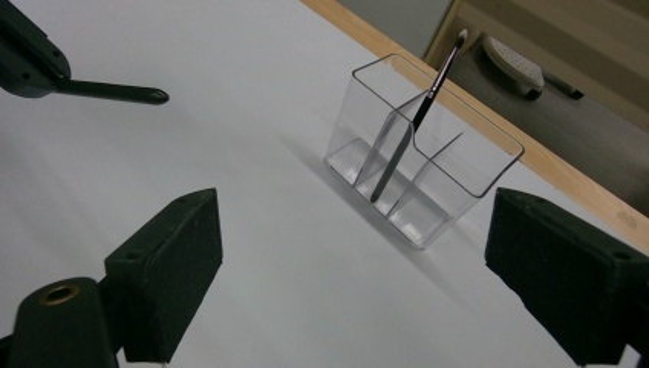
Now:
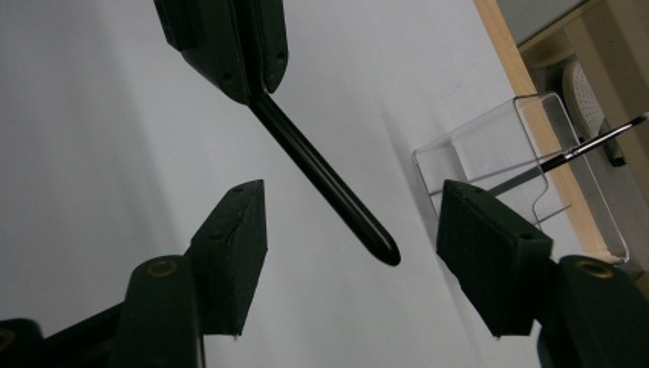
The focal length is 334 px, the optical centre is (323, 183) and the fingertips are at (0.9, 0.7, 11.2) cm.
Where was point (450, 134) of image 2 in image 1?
[341, 122]
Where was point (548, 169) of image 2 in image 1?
[421, 119]
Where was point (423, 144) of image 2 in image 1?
[327, 148]
